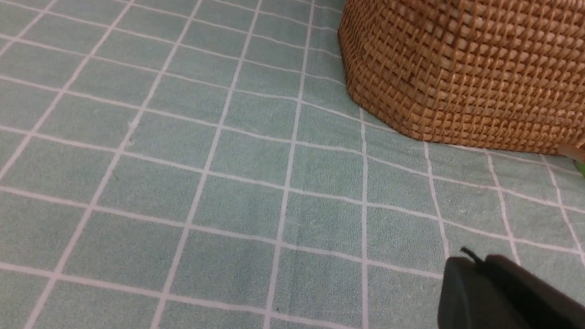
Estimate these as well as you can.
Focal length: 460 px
* **viewer distance to the point at [171, 239]:** 22.9 cm.
* **viewer distance to the point at [533, 106]:** 31.8 cm.
* **viewer distance to the point at [374, 234]:** 26.1 cm.
